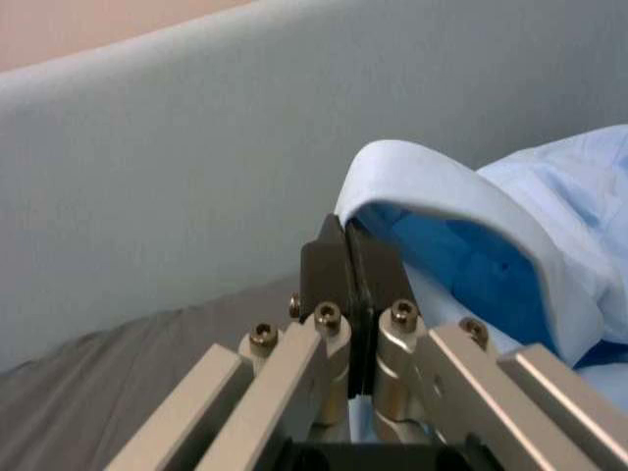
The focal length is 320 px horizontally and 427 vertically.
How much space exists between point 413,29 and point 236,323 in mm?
478

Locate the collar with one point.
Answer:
(443, 186)

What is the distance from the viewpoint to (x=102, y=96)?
51.8 cm

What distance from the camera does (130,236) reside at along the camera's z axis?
0.576 metres

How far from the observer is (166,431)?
0.062 metres

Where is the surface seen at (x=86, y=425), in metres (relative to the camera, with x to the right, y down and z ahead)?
(-0.284, 0.178, 0.397)

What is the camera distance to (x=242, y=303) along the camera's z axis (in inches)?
22.04

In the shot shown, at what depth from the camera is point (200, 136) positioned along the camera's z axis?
1.805 feet

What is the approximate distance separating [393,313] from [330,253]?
0.034 meters

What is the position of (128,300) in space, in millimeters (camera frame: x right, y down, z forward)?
(-352, 91, 605)

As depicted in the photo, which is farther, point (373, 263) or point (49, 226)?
point (49, 226)

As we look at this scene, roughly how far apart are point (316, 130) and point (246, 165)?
0.134m

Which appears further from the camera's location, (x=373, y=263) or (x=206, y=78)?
(x=206, y=78)

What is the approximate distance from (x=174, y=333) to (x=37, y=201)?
11.65 inches

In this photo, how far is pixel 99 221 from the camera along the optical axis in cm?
56.2

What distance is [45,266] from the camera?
565 millimetres

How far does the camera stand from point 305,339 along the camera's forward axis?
82mm

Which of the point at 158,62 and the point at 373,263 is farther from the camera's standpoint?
the point at 158,62
